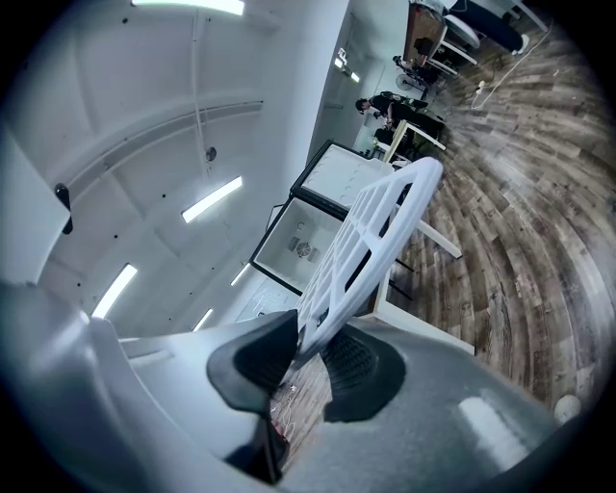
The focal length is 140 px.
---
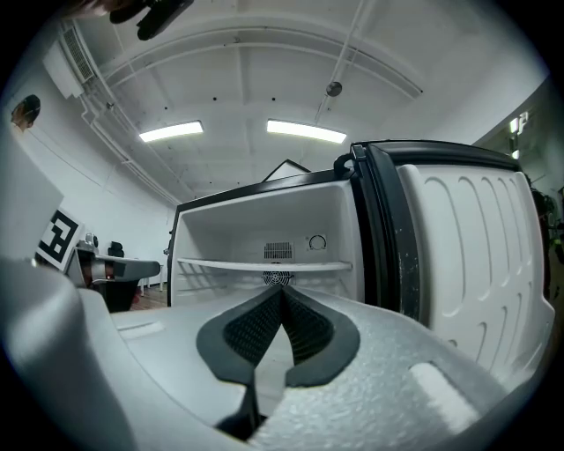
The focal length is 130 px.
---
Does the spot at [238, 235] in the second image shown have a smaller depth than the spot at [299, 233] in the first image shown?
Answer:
Yes
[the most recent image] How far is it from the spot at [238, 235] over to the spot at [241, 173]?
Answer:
Approx. 12.7 feet
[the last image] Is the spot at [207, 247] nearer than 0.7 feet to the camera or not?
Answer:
No
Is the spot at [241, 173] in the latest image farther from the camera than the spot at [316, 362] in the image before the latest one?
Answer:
Yes
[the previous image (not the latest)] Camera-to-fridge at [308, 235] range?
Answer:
Approx. 2.9 feet
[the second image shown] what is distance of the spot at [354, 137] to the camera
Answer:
Approx. 7.9 feet
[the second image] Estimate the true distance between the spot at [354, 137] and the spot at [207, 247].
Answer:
Approx. 10.9 feet
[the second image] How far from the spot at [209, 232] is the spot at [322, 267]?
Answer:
Approx. 1.1 feet
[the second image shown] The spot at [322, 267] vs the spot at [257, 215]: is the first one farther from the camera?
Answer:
No
